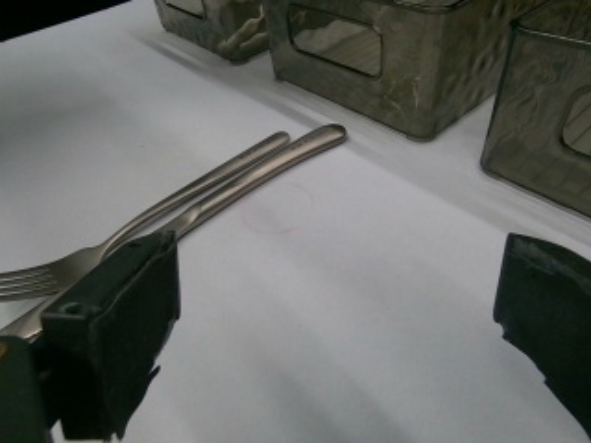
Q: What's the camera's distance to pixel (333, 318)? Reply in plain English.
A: Relative to the camera, pixel (333, 318) sits at a depth of 6.5 inches.
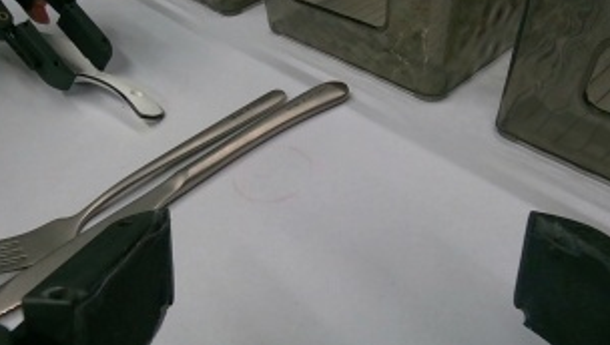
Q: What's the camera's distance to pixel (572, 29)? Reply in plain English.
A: Relative to the camera, pixel (572, 29) sits at a depth of 6.6 inches.
